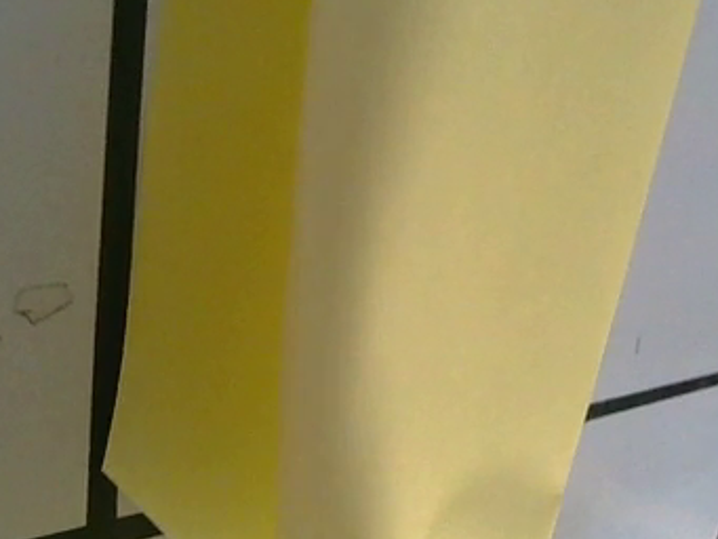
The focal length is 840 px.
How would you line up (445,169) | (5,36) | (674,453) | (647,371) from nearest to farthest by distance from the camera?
(5,36) < (445,169) < (647,371) < (674,453)

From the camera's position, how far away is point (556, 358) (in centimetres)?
14.6

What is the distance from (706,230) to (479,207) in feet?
0.321

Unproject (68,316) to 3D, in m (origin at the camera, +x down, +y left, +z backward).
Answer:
(0.005, 0.032, -0.091)

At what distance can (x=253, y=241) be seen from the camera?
0.328ft

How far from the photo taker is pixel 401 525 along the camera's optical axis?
4.64 inches

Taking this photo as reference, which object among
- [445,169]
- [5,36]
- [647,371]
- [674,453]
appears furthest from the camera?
[674,453]

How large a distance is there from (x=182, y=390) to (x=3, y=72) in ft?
0.134

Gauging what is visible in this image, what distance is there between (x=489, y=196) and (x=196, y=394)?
0.050m

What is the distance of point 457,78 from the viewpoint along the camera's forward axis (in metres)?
0.109

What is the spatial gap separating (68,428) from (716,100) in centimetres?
15.1

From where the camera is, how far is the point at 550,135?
0.417ft

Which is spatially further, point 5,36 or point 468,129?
point 468,129

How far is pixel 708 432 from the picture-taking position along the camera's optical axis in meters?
0.220

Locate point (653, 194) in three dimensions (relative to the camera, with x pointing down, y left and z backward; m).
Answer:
(-0.015, -0.060, -0.172)

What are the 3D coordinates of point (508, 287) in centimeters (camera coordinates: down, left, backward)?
(0.3, -2.3, -12.8)

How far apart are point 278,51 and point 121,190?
2.4cm

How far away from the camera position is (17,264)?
0.283 ft

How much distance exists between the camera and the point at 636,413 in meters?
0.190

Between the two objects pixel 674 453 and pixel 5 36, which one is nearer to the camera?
pixel 5 36

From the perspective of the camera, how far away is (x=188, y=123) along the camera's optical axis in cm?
9.6

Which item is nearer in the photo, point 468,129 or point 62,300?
point 62,300

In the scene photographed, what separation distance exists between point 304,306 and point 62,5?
0.042 m
